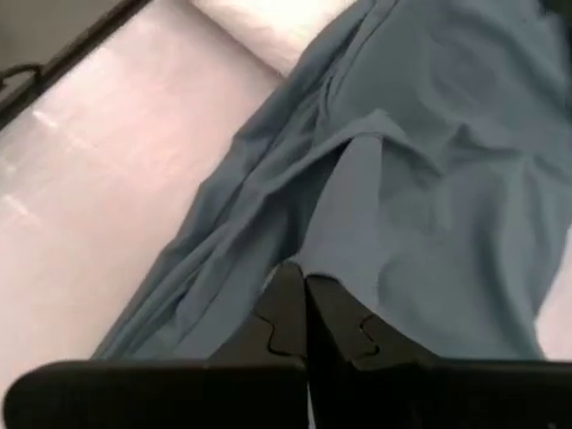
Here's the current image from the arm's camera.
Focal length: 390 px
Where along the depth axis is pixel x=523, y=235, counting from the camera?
Somewhere near 31.4 cm.

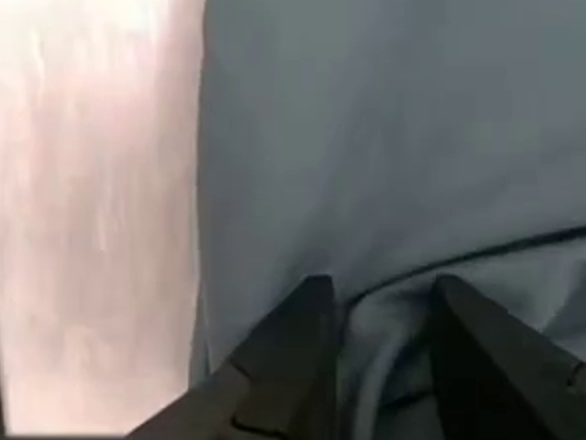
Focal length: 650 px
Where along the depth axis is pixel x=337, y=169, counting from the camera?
Somewhere near 11.7 cm.

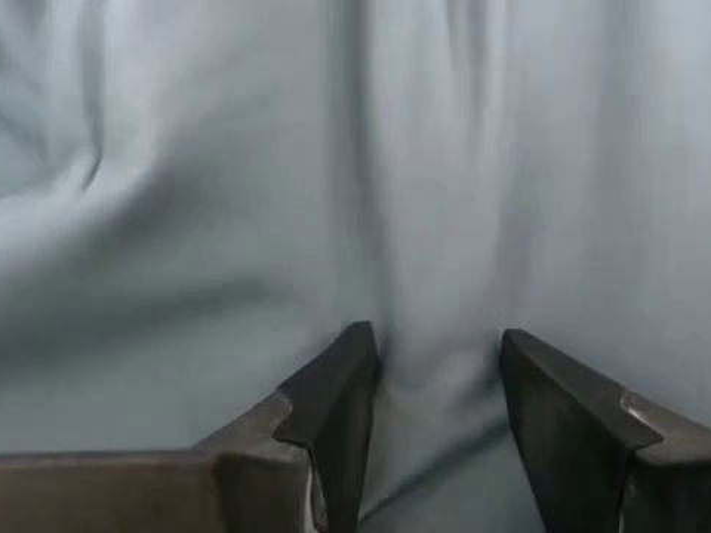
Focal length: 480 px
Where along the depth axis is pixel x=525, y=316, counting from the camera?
Somewhere near 11.2 cm.

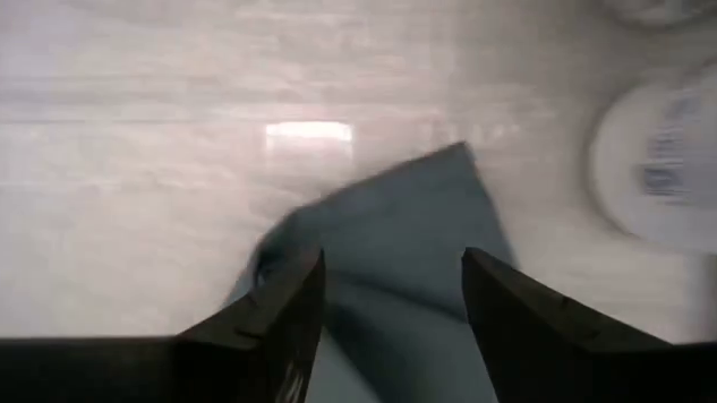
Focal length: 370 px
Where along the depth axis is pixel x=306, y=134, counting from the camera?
Somewhere near 18.6 cm.

